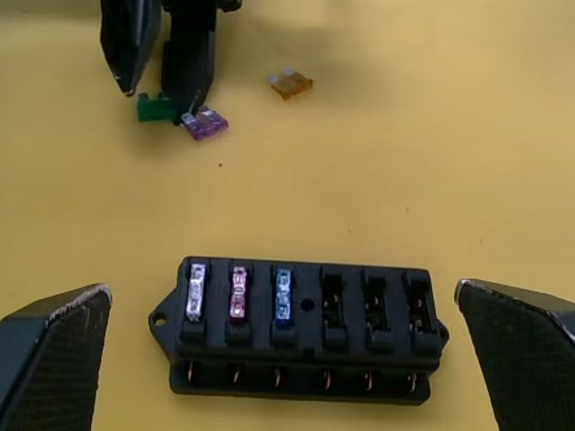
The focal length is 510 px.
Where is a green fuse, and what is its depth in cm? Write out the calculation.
Location: (154, 110)
Edges: (137, 107), (174, 107)
Span in the image = 174 - 137 = 37 px
Real span ≈ 1.8 cm
Distance from the camera = focal length * real span / span in the image = 510 * 1.8 / 37 = 24.8 cm
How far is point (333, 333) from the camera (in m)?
0.173
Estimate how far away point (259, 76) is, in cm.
27.7
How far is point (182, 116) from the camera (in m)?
0.250
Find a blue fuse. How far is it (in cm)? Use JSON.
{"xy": [284, 275], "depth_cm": 18.4}
